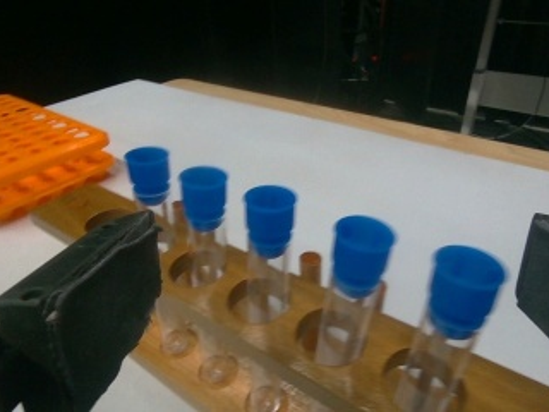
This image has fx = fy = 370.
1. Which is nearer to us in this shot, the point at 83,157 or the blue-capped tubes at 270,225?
the blue-capped tubes at 270,225
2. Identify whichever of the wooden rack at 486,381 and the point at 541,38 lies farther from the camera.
the point at 541,38
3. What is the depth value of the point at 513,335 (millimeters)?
~206 mm
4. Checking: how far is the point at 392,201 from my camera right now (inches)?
~12.9 in
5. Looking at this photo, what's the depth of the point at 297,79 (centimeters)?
~161.7 cm
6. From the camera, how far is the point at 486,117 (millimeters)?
~1948 mm
